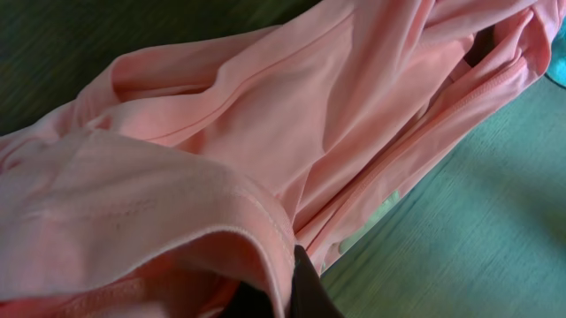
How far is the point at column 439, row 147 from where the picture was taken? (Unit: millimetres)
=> 216mm
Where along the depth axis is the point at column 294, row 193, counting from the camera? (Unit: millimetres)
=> 179mm
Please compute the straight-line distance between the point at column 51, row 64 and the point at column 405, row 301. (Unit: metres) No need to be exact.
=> 0.29m
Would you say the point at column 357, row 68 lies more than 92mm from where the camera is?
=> Yes
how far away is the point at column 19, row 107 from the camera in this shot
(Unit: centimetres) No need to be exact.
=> 15cm
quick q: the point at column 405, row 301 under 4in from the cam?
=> No
